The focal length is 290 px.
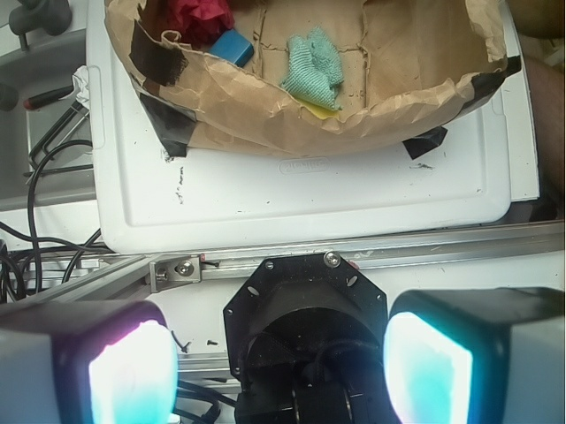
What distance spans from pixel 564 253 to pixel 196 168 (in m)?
0.39

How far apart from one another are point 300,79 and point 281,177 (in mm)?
88

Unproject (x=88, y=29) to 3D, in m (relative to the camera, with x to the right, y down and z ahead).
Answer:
(-0.188, -0.194, 0.283)

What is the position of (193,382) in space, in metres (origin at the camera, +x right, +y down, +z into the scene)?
(-0.075, 0.166, 0.281)

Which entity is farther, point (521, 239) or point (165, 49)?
point (521, 239)

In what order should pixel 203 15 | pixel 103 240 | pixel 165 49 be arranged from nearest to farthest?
pixel 165 49, pixel 203 15, pixel 103 240

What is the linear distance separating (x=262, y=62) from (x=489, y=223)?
0.27 m

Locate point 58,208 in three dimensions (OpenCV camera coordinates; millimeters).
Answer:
(-217, -7, 290)

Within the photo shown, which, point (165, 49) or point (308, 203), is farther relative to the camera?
point (308, 203)

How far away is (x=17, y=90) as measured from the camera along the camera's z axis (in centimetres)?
29.0

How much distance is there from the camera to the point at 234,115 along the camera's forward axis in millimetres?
177

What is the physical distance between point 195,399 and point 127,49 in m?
0.30

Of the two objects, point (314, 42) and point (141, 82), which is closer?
point (141, 82)

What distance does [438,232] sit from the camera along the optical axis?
0.28 meters

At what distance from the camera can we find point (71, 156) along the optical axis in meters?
0.29

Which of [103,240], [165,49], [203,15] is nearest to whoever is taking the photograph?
[165,49]

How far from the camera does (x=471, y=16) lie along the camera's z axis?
0.17m

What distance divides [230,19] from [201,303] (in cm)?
26.6

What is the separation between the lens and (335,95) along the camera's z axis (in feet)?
0.91

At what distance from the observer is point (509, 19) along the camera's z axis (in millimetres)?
263

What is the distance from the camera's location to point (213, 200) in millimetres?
281

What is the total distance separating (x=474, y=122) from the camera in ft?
0.90

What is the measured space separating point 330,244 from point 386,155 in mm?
101
